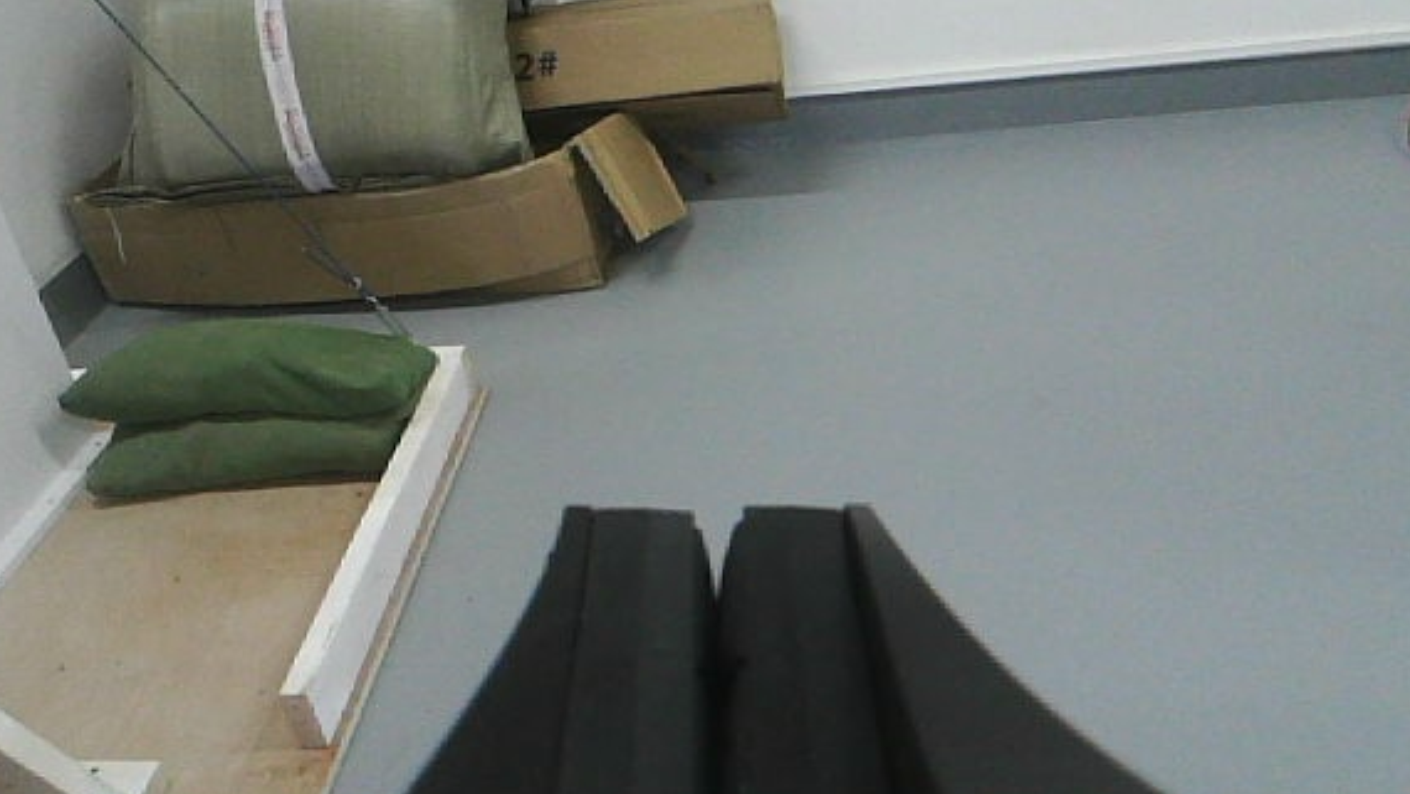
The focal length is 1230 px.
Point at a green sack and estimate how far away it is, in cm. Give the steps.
Pixel: (209, 367)
Endpoints: (84, 375), (432, 363)
Size in the image = sqrt((432 - 84)**2 + (375 - 363)**2) = 348 px
Actual size ~ 45.3 cm
Depth = focal length * actual size / size in the image = 1230 * 45.3 / 348 = 160.1 cm
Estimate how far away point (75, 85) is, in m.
2.226
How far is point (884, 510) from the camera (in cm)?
141.6
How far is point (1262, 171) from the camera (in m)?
2.169
